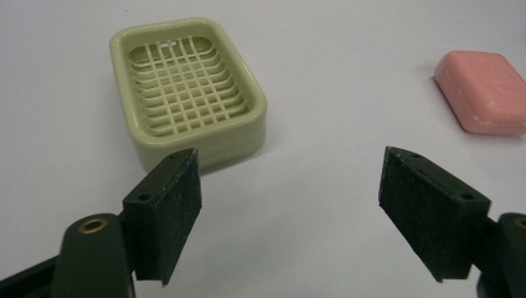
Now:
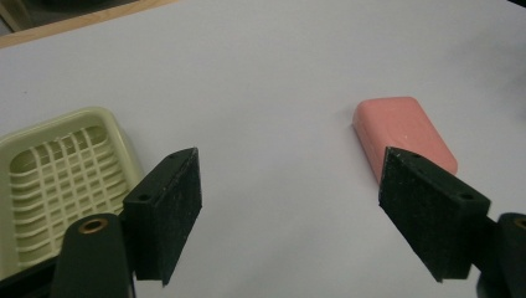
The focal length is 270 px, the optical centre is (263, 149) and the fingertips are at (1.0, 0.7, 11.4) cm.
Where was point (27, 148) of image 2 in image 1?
[143, 44]
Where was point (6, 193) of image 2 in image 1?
[131, 74]
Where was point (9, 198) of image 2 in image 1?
[132, 79]
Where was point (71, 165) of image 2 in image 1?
[181, 66]
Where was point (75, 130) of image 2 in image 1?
[183, 37]
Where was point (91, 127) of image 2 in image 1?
[198, 38]
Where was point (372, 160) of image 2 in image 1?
[459, 107]
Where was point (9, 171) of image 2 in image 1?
[129, 59]
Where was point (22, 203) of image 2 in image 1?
[142, 87]
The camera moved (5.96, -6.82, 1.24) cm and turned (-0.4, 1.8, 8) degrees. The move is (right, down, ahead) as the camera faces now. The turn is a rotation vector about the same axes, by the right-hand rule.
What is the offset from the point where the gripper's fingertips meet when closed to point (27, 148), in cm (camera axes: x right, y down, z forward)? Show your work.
Match in image 1: (143, 44)
Lens distortion: small
With the camera's turn undone = (143, 44) rotated by (0.4, -1.8, -8) degrees = (118, 59)
Shift in x = 118 - 27 = 91 px
Pixels from centre = 118 - 263 = -145 px
Depth = (focal length · move right - pixels from centre · move ahead) / shift = (270 · 5.96 - (-145) · 1.24) / 91 = (1609.2 - (-179.8)) / 91 = 1789 / 91 = 19.7 cm
Right of the camera ≈ -17.4 cm
Down from the camera ≈ -0.1 cm
Offset = (right, down, depth) - fingertips = (-17.4, -0.1, 19.7) - (1.0, 0.7, 11.4) = (-18.4, -0.8, 8.3) cm
Between the fingers? no
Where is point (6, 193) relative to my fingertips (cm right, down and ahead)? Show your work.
Match in image 1: (131, 74)
Lens distortion: small
With the camera's turn undone = (131, 74) rotated by (0.4, -1.8, -8) degrees = (111, 91)
Shift in x = 111 - 6 = 105 px
Pixels from centre = 111 - 263 = -152 px
Depth = (focal length · move right - pixels from centre · move ahead) / shift = (270 · 5.96 - (-152) · 1.24) / 105 = (1609.2 - (-188.48)) / 105 = 1797.68 / 105 = 17.1 cm
Right of the camera = (x - centre x) · depth / focal length = (6 - 263) · 17.1 / 270 = -16.3 cm
Down from the camera = (y - centre y) · depth / focal length = (193 - 149) · 17.1 / 270 = 2.8 cm
Offset = (right, down, depth) - fingertips = (-16.3, 2.8, 17.1) - (1.0, 0.7, 11.4) = (-17.3, 2.1, 5.7) cm
Between the fingers? no
